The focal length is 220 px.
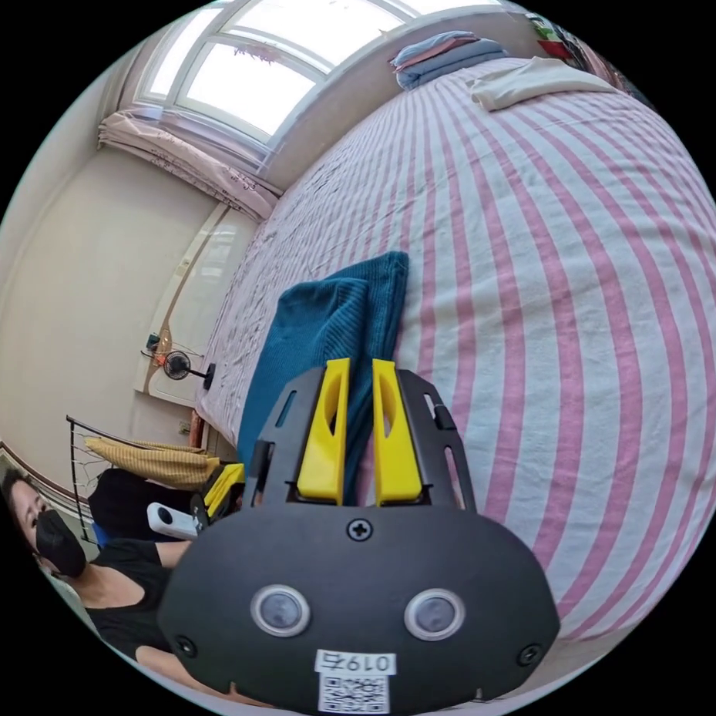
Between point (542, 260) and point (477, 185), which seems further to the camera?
point (477, 185)

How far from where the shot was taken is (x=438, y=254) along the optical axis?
0.667 feet

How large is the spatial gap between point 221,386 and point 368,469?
0.968m

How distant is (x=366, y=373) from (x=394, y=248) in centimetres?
17.2

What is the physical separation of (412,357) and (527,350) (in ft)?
0.330

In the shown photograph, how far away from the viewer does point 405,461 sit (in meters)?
0.067

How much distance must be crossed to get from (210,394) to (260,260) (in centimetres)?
85.2

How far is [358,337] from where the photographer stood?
22.3cm

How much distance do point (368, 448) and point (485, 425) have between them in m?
0.105

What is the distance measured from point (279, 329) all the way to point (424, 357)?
29.3 cm

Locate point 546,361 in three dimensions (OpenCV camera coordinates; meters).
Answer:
(0.118, 0.001, 0.104)

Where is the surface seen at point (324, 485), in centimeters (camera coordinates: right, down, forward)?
(-1.1, 3.9, 6.0)

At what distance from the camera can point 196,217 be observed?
1.561 metres

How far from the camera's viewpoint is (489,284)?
0.150m

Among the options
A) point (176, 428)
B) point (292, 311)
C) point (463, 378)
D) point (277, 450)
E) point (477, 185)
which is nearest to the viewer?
point (277, 450)

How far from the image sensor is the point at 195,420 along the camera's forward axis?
1286 mm

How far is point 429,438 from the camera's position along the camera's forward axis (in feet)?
0.242

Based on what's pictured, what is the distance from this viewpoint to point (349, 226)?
1.314 feet

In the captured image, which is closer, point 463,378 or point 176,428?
point 463,378

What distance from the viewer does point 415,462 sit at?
66 mm

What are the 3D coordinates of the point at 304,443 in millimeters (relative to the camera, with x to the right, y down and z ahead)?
(-19, 30, 72)

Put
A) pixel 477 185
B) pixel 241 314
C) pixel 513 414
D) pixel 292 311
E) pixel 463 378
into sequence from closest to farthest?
1. pixel 513 414
2. pixel 463 378
3. pixel 477 185
4. pixel 292 311
5. pixel 241 314

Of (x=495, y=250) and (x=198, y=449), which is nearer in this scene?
(x=495, y=250)
